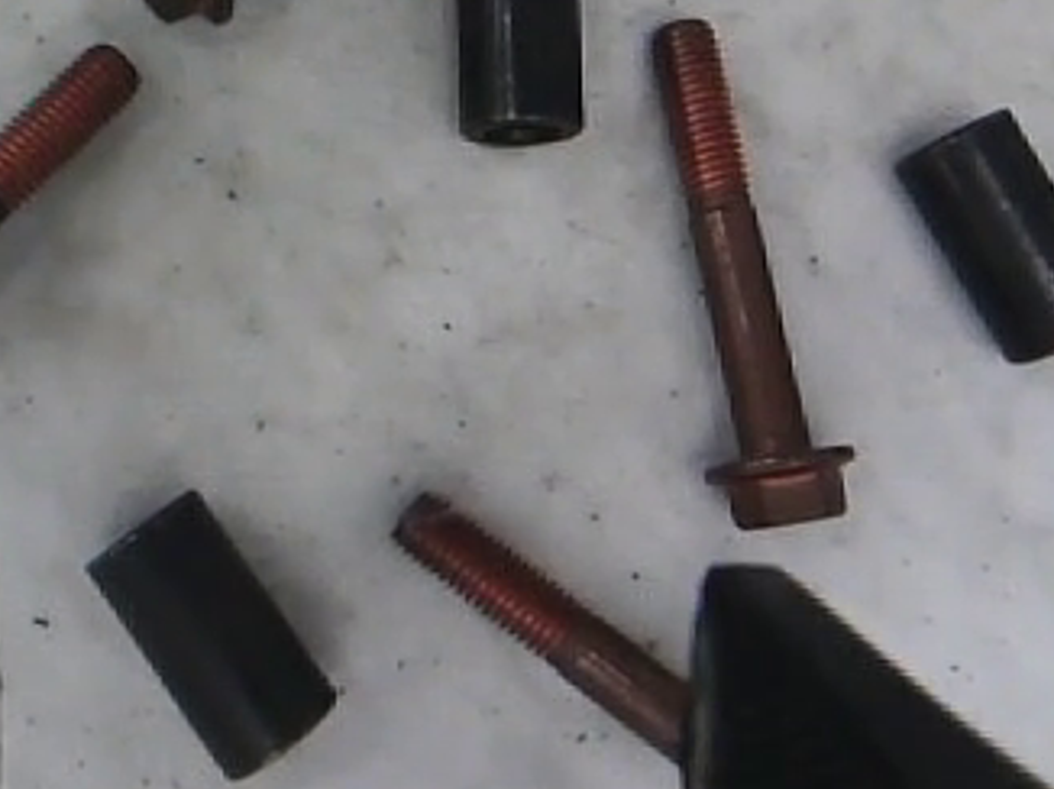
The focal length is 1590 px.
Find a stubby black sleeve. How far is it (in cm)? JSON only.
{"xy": [215, 632], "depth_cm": 20.2}
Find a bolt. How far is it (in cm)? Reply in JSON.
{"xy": [548, 628], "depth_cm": 21.3}
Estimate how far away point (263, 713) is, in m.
0.200
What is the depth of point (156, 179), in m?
0.226
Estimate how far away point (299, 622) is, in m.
0.218
